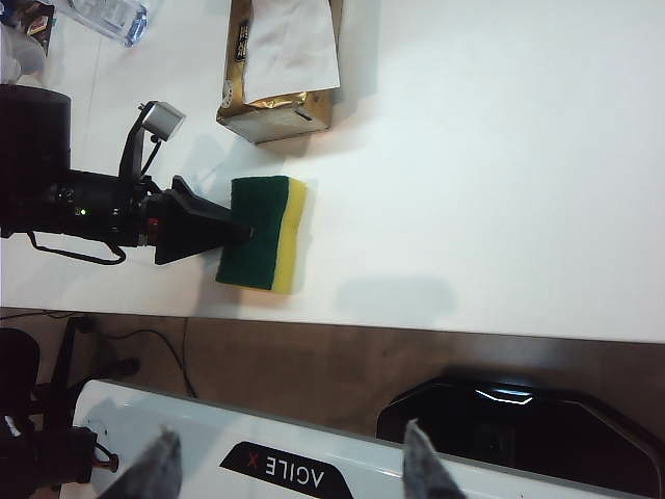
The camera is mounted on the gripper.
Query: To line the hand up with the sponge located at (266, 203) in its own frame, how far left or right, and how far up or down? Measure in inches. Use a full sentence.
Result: The alignment correction needed for the sponge located at (266, 203) in the gripper's frame is 2.5 inches left and 4.1 inches down.
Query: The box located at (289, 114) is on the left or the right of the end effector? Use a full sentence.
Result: Relative to the end effector, the box located at (289, 114) falls on the left.
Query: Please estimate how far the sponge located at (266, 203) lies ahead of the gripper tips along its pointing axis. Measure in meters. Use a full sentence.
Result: Along the gripper's pointing direction, the sponge located at (266, 203) lies ahead of the fingertips by 0.319 meters.
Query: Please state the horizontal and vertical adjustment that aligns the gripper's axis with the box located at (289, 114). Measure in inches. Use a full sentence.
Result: To center the box located at (289, 114) on the tool axis, the gripper moves 1.6 inches left and 1.4 inches down.
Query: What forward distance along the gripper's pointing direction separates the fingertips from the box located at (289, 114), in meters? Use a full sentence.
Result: The remaining forward travel before the fingers are even with the box located at (289, 114) is 0.349 meters.
